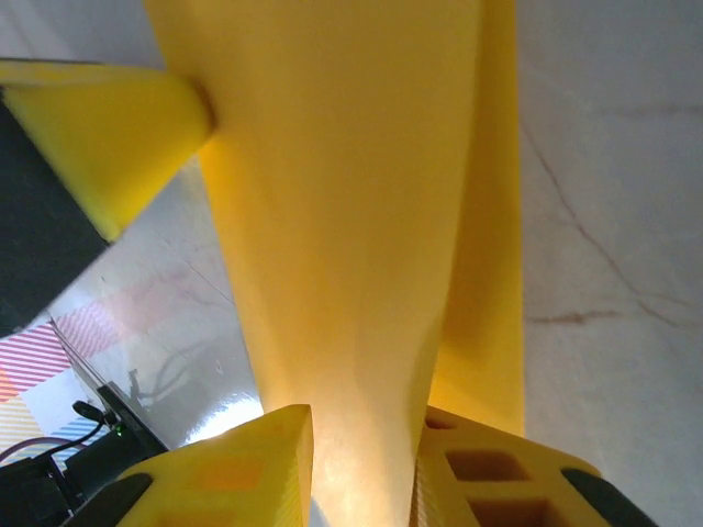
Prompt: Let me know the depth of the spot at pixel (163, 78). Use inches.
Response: 4

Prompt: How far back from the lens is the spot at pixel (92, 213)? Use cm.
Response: 9

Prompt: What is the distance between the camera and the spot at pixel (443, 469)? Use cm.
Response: 6

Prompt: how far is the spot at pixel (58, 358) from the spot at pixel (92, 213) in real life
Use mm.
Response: 719

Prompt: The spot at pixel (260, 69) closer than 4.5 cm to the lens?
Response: no

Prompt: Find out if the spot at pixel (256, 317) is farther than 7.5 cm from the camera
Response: yes

